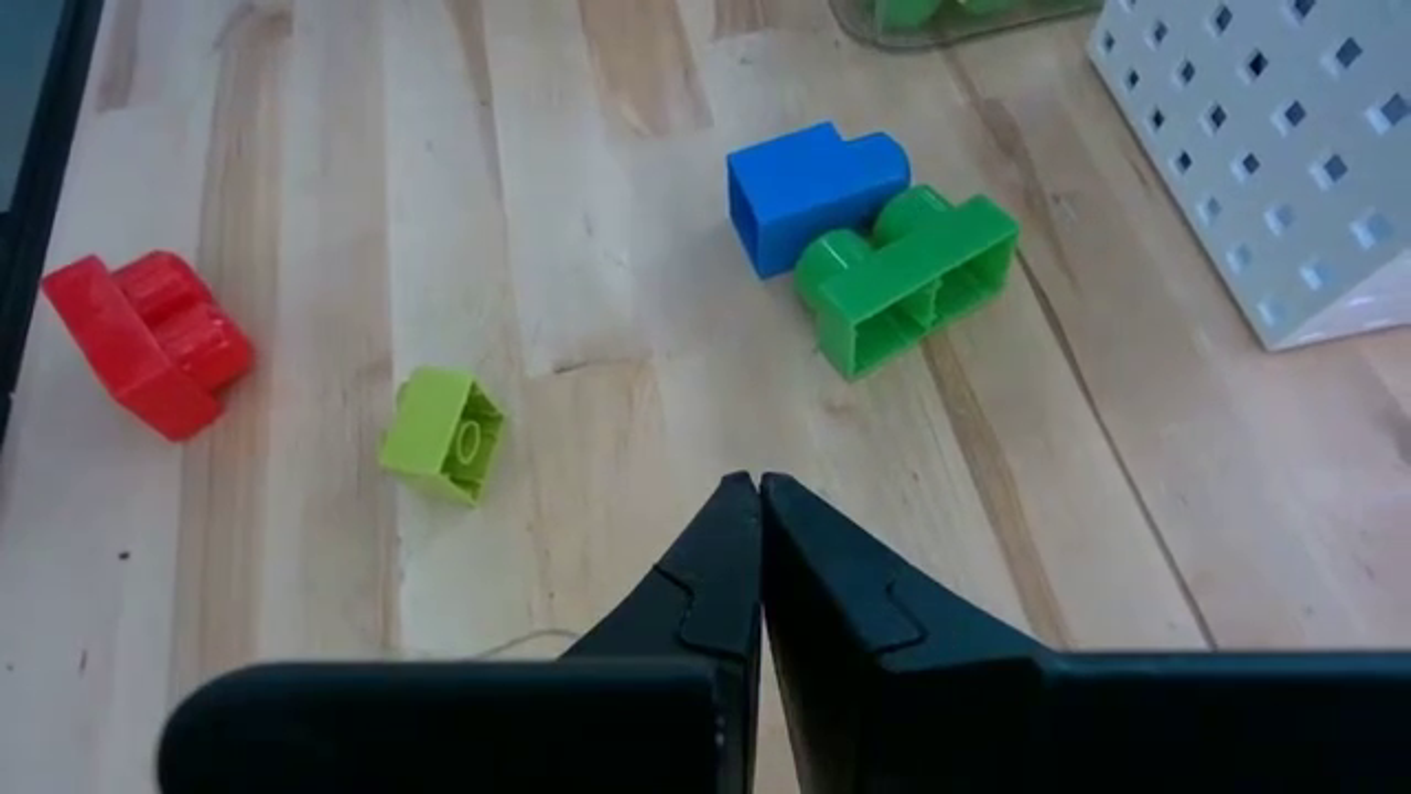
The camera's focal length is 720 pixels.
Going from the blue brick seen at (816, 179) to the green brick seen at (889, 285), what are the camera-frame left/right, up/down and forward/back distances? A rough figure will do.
right by 18 millimeters, down by 38 millimeters and back by 22 millimeters
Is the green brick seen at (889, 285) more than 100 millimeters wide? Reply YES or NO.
NO
